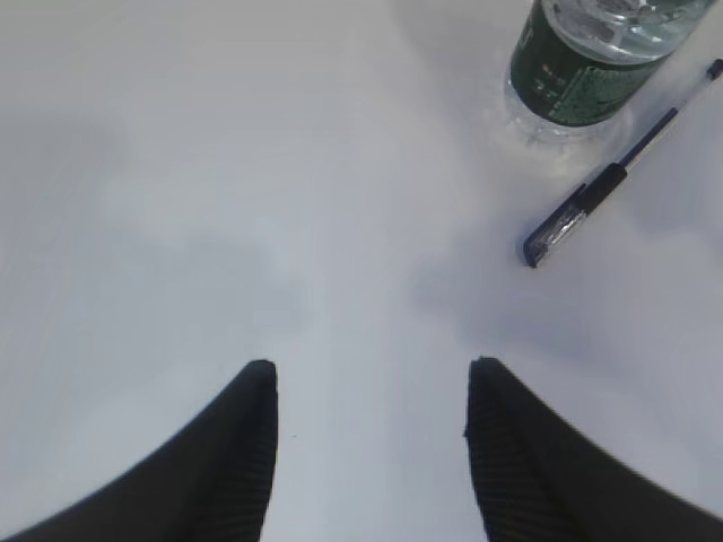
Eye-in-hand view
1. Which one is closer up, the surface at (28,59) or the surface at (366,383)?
The surface at (366,383), I think.
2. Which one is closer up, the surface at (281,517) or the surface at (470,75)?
The surface at (281,517), I think.
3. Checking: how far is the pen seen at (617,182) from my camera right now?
Depth: 28.3 cm.
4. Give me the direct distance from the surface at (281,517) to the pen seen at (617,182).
Estimated: 23.2 cm.
